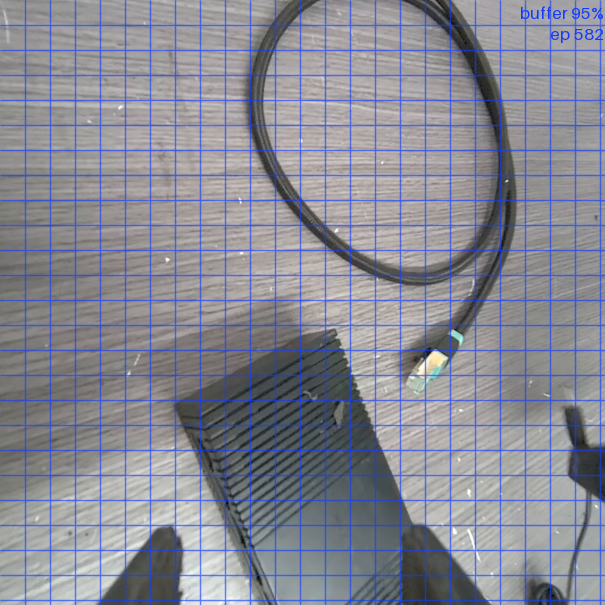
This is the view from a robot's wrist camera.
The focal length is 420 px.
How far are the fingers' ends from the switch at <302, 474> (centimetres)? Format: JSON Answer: {"answer_cm": 6.6}
